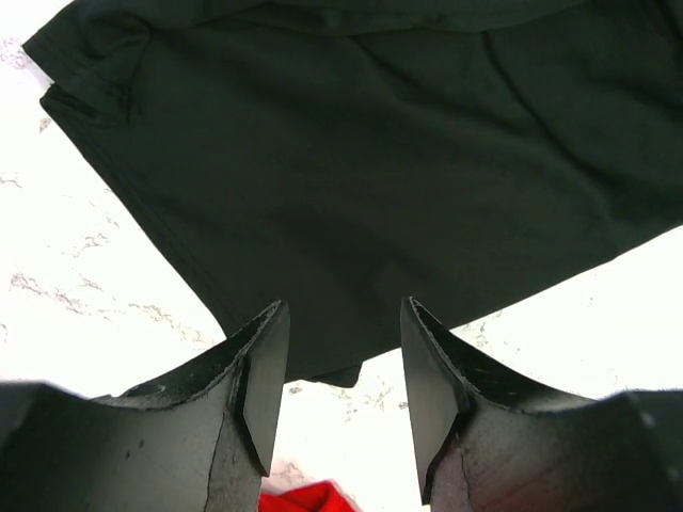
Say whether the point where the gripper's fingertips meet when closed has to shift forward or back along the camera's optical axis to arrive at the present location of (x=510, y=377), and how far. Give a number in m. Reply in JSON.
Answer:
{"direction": "back", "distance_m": 0.066}

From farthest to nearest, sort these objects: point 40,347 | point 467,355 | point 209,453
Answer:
point 40,347 → point 467,355 → point 209,453

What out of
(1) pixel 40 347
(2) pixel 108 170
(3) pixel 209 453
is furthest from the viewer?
(1) pixel 40 347

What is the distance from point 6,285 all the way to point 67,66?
0.163 m

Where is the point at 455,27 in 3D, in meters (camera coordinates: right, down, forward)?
(0.066, -0.141, 0.253)

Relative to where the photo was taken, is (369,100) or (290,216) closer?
(369,100)

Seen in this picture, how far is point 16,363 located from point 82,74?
0.722 ft

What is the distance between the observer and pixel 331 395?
0.321m

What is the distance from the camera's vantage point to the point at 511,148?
0.269 m

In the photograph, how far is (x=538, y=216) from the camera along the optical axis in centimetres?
28.2

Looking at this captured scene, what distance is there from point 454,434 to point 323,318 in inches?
9.10

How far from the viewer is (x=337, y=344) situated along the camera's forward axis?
308 mm

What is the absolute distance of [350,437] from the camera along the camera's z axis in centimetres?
33.0

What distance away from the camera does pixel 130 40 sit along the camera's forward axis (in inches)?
9.72

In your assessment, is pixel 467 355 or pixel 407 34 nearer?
pixel 467 355

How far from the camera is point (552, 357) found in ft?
1.031

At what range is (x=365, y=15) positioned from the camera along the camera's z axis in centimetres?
23.6

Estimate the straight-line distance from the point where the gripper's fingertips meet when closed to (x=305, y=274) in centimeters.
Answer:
14.9

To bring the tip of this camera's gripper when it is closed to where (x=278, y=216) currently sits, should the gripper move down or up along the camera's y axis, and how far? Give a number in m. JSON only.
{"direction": "up", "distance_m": 0.047}

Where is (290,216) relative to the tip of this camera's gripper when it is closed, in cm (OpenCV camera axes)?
(-3.7, -4.7, 13.7)

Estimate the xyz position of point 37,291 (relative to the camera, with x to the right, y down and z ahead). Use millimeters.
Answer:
(-223, 25, 298)

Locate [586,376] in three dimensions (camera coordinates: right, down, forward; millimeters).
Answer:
(183, 91, 318)

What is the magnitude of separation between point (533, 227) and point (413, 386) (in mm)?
204

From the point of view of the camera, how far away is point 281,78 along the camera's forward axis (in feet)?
0.864

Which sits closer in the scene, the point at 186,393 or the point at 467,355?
the point at 186,393

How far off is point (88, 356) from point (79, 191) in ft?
0.406

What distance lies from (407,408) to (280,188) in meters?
0.192
